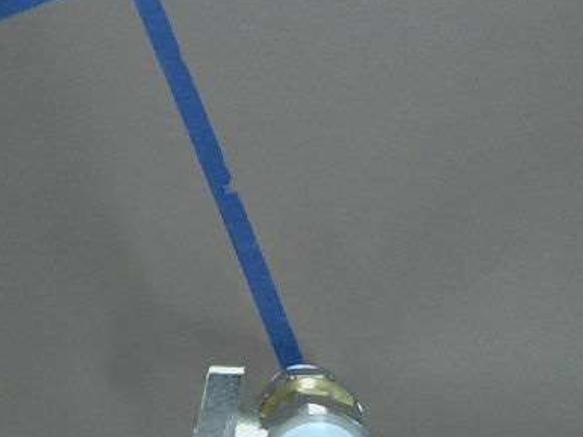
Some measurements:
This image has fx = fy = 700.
<question>Looking at this photo, is the surface at [246, 434] farther from the camera than the surface at [444, 316]?</question>
<answer>No</answer>
<question>Can you tell how far the surface at [392, 241] is from the camera? (in cm) Use a full sentence.</question>
<answer>The range from the camera to the surface at [392, 241] is 28.9 cm.</answer>
<question>Could you estimate how far the surface at [538, 232] is from the camera? (in cm) Use a full sentence.</question>
<answer>Seen from the camera, the surface at [538, 232] lies at a depth of 29.2 cm.</answer>
<question>At what distance from the camera does the surface at [571, 121] appear? (in cm) Tell me briefly.</question>
<answer>The depth at the surface at [571, 121] is 29.2 cm.</answer>
<question>How far away does the surface at [388, 218] sit from the point where this was shot? (in cm) Use a full sentence.</question>
<answer>Along the camera's viewing axis, the surface at [388, 218] is 28.8 cm out.</answer>
<question>what is distance between the surface at [170, 183] and the surface at [388, 218]
(in cm) Use a full sentence.</question>
<answer>Between the surface at [170, 183] and the surface at [388, 218], the distance is 9.0 cm.</answer>
<question>Depth estimate for the surface at [170, 183], please. (in cm) Use a full sentence.</question>
<answer>The photo places the surface at [170, 183] at a depth of 28.3 cm.</answer>
<question>Tell me the distance between the surface at [538, 232] and the surface at [444, 316]. (in cm) Use a full sentence.</question>
<answer>The distance of the surface at [538, 232] from the surface at [444, 316] is about 5.3 cm.</answer>
